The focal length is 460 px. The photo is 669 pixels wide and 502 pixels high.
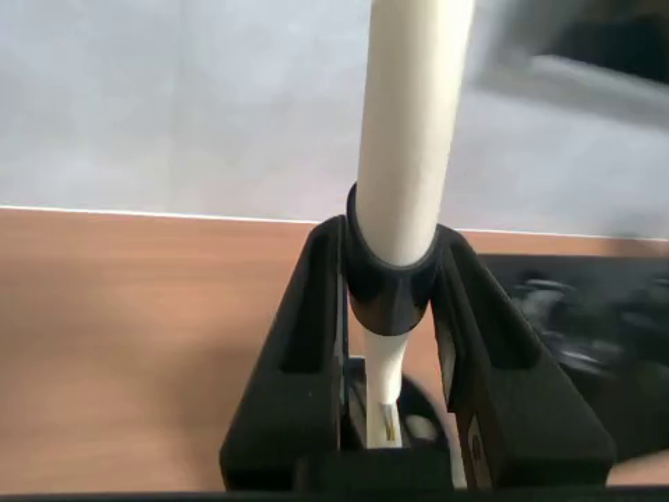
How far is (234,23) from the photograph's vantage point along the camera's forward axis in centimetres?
56.1

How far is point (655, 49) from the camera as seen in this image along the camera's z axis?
0.63 meters

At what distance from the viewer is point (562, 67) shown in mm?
609

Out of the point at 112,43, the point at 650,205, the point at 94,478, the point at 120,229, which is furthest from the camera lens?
the point at 650,205

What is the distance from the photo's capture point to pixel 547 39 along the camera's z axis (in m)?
0.68

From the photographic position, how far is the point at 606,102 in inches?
31.73

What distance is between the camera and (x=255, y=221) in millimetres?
788

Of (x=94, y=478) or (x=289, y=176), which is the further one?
(x=289, y=176)

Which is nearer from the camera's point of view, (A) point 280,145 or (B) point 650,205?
(A) point 280,145

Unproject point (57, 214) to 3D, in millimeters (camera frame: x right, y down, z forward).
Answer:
(-400, -53, 660)

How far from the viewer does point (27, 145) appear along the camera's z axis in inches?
24.07

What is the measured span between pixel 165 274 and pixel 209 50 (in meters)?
0.30

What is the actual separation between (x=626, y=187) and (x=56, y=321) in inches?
45.16

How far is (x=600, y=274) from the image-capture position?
101.1cm

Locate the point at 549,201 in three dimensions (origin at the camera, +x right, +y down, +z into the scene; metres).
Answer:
(0.481, -0.111, 0.980)

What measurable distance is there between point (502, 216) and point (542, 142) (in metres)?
0.19

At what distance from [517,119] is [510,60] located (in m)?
0.12
